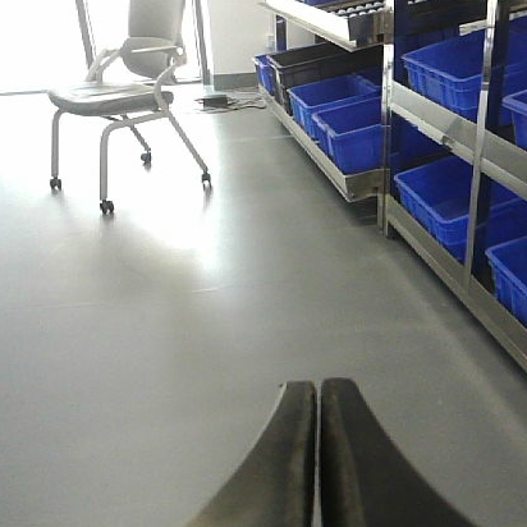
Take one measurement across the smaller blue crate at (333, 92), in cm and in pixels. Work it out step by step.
Real size ≈ 36.5 cm
Edge pixels: (296, 118), (358, 76)
Size in the image = √((358 − 296)² + (118 − 76)²) = 75 px
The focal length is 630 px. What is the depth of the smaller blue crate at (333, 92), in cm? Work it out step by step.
Distance from the camera = focal length × real size ÷ size in the image = 630 × 36.5 ÷ 75 = 306.6 cm
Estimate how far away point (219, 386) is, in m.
1.618
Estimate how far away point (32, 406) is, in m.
1.585
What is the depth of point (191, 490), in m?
1.307
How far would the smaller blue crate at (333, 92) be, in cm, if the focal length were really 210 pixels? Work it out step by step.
Distance from the camera = focal length × real size ÷ size in the image = 210 × 36.5 ÷ 75 = 102.2 cm
